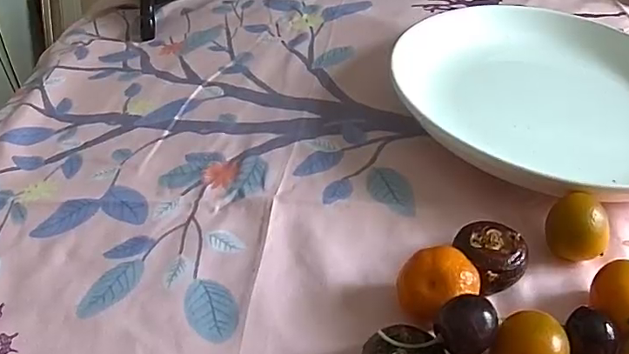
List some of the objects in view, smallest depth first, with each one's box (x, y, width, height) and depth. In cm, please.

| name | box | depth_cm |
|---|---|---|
| yellow-orange round fruit | [396, 246, 85, 79] | 24.6 |
| black round fruit | [452, 221, 76, 75] | 26.8 |
| yellow-orange round fruit | [545, 191, 65, 71] | 27.1 |

